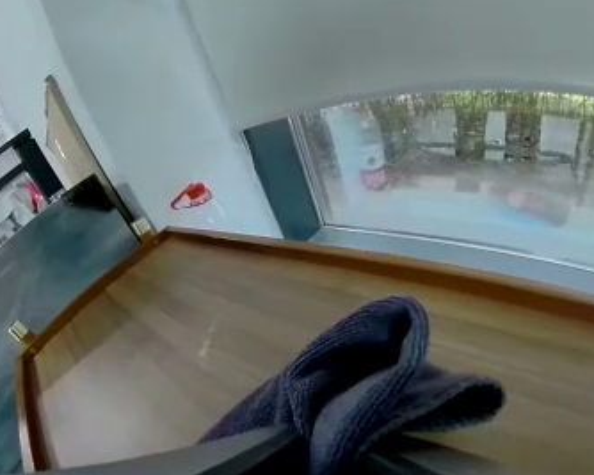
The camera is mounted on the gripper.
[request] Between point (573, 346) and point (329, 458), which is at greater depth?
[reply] point (573, 346)
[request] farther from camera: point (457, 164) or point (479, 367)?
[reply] point (457, 164)
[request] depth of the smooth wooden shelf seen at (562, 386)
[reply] 3.2 inches
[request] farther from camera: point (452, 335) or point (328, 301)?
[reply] point (328, 301)
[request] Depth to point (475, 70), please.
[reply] 8.6 inches
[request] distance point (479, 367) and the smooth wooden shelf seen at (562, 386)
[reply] 1.8 inches
